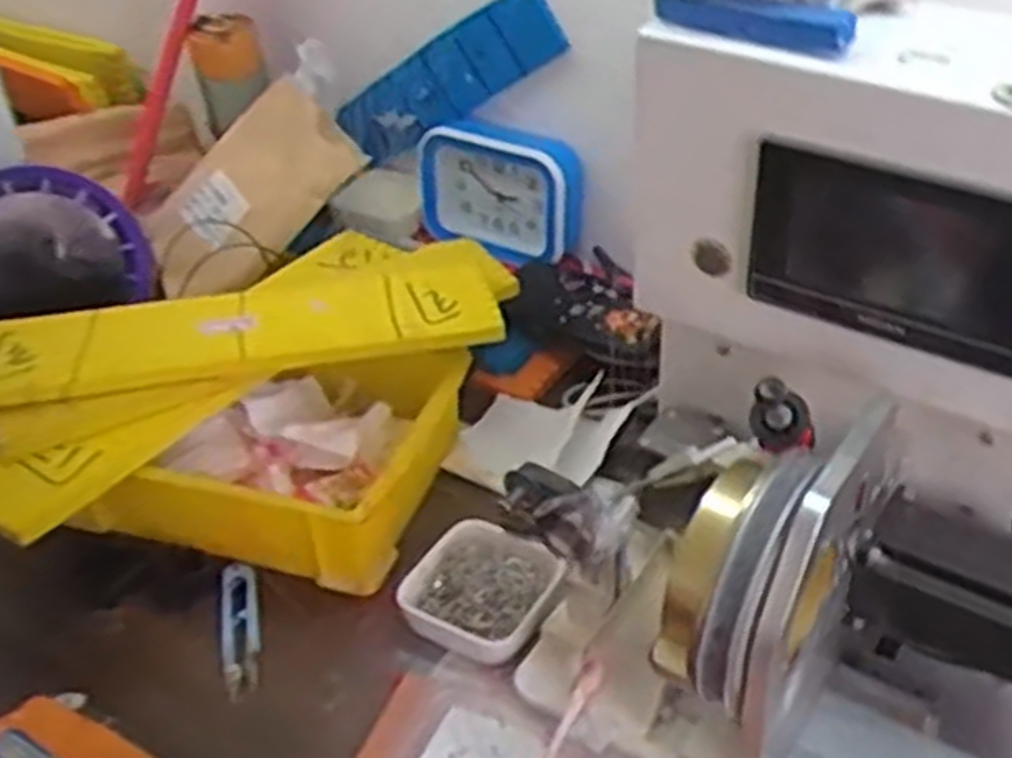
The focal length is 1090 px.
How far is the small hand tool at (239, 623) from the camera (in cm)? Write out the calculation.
Opposite edges: (237, 562), (241, 697)
Physical span parallel to the image plane ~ 8.1 cm
Span in pixels = sqrt((241 - 237)**2 + (697 - 562)**2) = 135 px
Depth = focal length * physical span / span in pixels = 1090 * 8.1 / 135 = 65.4 cm
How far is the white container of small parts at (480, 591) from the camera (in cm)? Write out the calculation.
Opposite edges: (418, 561), (542, 619)
Physical span parallel to the image plane ~ 8.3 cm
Span in pixels = sqrt((542 - 418)**2 + (619 - 561)**2) = 137 px
Depth = focal length * physical span / span in pixels = 1090 * 8.3 / 137 = 66.0 cm
